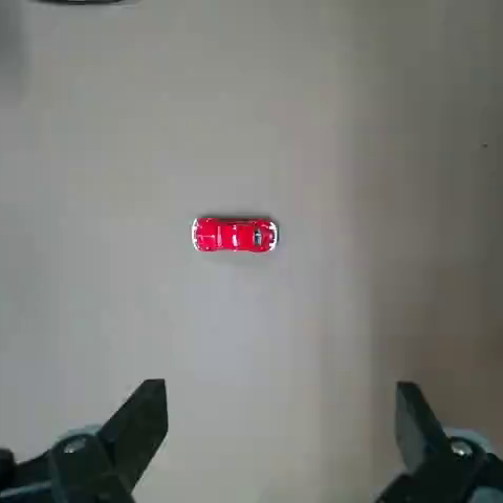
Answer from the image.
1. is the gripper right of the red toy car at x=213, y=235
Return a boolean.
True
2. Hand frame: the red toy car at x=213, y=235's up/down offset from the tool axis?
Up 3.0 centimeters
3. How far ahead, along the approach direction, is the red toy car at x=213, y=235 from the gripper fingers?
40.4 centimeters
